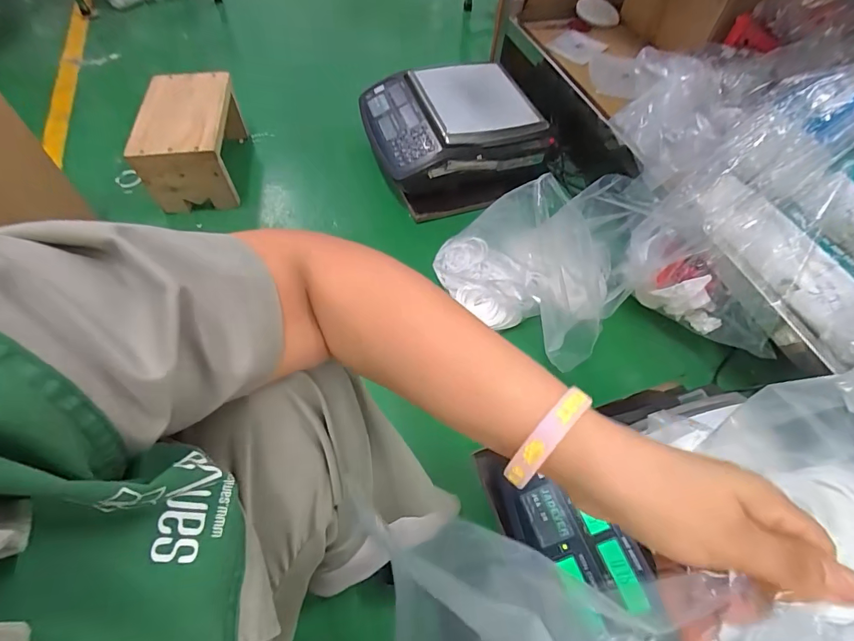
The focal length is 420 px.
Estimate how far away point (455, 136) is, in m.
0.91
